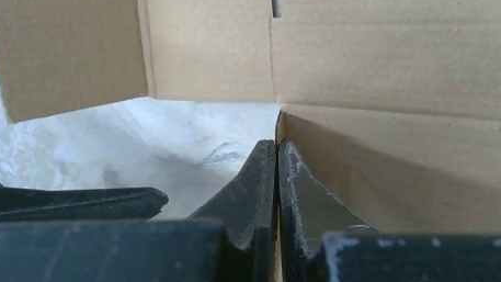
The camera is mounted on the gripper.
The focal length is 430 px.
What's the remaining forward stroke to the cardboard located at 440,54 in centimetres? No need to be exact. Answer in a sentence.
The forward distance from the fingertips along the gripper's axis to the cardboard located at 440,54 is 2 cm.
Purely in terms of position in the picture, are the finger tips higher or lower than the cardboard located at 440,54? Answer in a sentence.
The finger tips are lower in the picture.
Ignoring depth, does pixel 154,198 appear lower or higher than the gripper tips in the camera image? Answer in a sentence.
Pixel 154,198 is lower in the camera image.
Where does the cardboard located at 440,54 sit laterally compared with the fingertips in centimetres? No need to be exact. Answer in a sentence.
The side offset from the fingertips to the cardboard located at 440,54 works out to 5 cm right.
